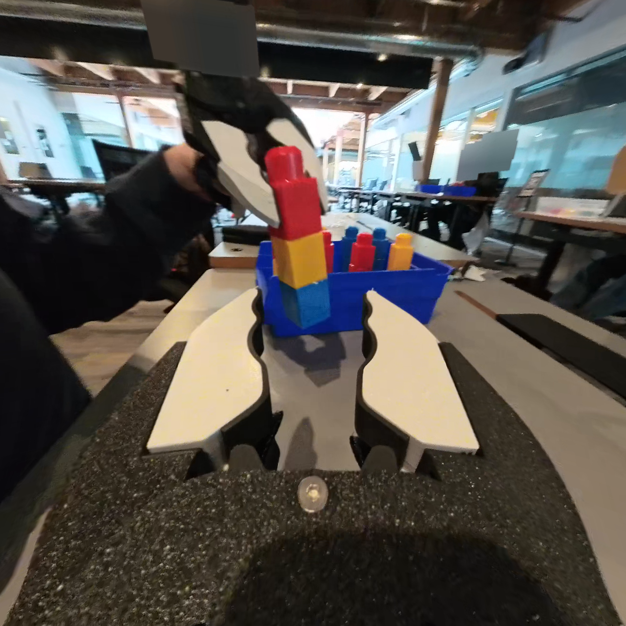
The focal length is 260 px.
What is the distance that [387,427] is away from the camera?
0.07m

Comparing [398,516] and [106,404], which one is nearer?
[398,516]

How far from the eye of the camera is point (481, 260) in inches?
139.22

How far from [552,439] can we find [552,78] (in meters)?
6.07

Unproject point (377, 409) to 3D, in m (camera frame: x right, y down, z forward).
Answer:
(0.017, 0.025, 0.068)

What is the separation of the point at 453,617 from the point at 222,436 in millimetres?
50

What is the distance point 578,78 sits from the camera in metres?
3.55

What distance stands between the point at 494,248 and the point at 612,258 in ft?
9.68

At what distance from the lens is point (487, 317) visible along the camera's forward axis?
1.586ft

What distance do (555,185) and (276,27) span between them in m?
4.50

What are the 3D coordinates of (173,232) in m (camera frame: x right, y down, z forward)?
(-0.152, -0.088, 0.285)

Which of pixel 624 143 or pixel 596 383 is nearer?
pixel 596 383

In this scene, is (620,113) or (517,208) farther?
(517,208)

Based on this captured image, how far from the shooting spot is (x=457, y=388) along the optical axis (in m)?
0.07

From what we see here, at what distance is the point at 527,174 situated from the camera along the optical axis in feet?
14.06

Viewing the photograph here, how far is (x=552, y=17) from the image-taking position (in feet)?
11.06

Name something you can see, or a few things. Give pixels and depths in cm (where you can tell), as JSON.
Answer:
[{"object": "red block", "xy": [294, 203], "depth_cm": 18.3}, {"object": "blue bin", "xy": [389, 298]}, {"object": "yellow block", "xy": [299, 259], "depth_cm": 20.1}, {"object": "blue block", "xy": [306, 303], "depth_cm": 22.0}]

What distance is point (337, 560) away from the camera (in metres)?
0.04
